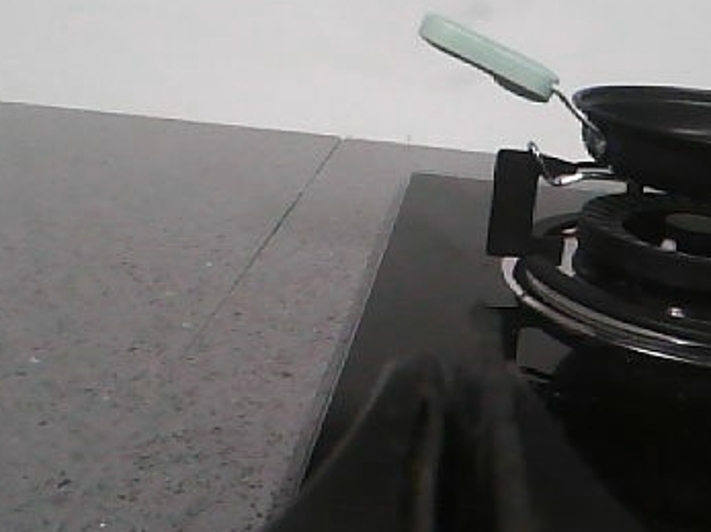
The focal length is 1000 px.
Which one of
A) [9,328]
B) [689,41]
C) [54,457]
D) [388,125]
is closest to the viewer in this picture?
[54,457]

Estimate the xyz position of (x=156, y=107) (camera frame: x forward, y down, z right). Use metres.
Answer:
(0.757, -0.118, -0.146)

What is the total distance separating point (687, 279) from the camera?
412 mm

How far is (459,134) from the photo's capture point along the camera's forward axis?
0.73 meters

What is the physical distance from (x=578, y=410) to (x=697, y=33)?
422 millimetres

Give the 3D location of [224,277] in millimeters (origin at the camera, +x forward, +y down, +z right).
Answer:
(468, 5, -59)

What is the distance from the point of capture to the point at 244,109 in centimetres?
74.9

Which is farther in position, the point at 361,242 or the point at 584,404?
the point at 361,242

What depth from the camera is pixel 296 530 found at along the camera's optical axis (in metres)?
0.08

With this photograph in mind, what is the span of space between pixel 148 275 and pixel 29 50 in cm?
35.7

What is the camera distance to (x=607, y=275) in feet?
1.43

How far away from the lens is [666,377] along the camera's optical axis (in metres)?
0.38

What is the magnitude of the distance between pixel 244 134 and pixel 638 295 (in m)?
0.39

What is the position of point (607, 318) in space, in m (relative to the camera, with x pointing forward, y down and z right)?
(0.405, 0.022, 0.103)

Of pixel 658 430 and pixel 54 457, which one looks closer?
pixel 54 457

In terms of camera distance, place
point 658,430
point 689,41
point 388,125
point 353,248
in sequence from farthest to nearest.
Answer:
1. point 388,125
2. point 689,41
3. point 353,248
4. point 658,430

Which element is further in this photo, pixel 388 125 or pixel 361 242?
pixel 388 125

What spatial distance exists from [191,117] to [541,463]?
0.69 m

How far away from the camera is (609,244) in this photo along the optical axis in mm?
433

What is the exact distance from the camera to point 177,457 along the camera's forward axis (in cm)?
32.2

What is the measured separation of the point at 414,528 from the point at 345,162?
2.011 ft

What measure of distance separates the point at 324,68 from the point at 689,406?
441mm

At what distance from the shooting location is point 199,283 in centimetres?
46.1
